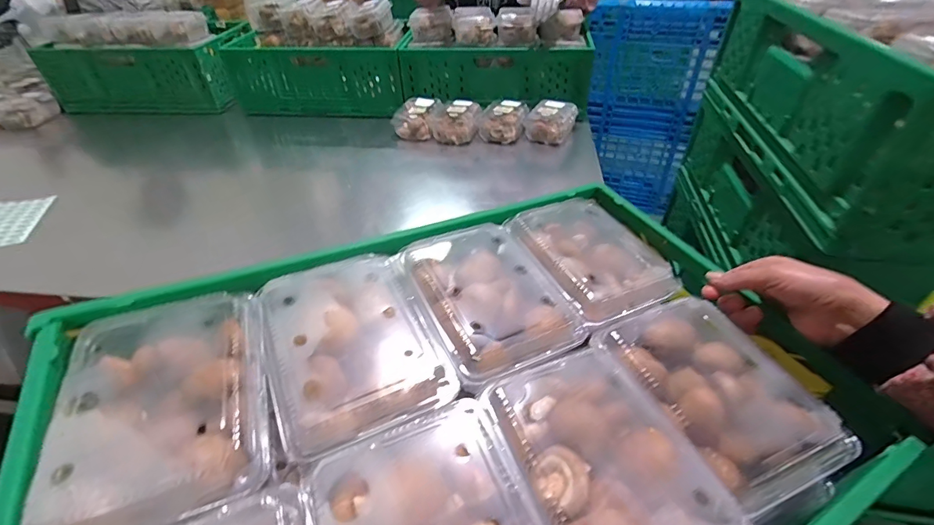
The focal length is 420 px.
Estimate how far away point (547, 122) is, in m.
1.216
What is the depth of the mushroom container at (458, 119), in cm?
128.4
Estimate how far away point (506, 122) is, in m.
1.239
